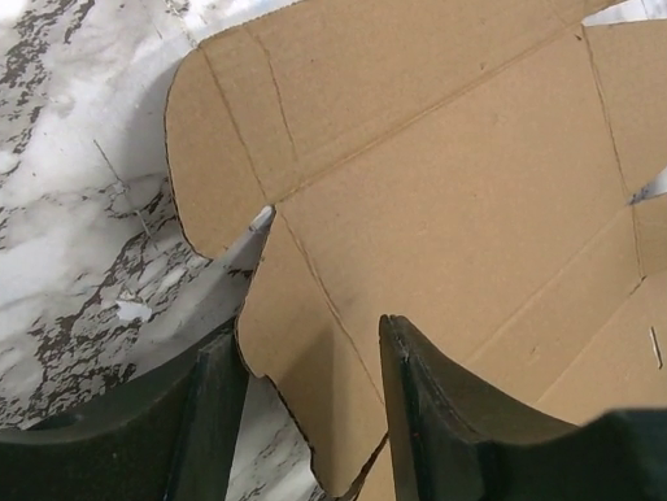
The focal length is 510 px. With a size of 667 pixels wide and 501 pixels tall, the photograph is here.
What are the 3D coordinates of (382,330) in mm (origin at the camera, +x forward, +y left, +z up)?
(151, -15, -24)

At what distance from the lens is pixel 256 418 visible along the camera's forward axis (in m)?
0.156

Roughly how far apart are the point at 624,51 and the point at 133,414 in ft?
0.828

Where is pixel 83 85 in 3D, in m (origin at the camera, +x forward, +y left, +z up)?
(0.127, 0.062, 0.041)

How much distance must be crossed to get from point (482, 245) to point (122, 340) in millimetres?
137

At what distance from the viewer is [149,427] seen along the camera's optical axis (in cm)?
7.2

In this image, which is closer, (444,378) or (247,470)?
(444,378)

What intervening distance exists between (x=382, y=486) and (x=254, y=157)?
0.118 metres

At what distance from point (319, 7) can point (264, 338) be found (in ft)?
0.319

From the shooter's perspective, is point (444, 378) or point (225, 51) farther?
point (225, 51)

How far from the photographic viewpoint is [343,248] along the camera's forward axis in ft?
0.555

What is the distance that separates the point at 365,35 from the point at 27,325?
0.126 metres

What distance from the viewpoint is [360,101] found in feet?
0.543

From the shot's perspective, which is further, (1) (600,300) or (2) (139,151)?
(1) (600,300)

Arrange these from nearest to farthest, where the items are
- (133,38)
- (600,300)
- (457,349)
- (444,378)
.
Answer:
(444,378), (133,38), (457,349), (600,300)

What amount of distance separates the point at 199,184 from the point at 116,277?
0.106ft

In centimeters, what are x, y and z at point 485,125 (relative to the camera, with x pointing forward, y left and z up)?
(20.0, -6.0, 4.9)

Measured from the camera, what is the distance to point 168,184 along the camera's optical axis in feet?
0.455

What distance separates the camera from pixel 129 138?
0.437ft

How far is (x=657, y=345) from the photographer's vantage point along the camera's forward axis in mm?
289

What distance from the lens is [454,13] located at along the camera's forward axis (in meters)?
0.180

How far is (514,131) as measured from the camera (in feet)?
0.683

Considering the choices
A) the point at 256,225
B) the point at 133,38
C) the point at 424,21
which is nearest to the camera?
the point at 133,38
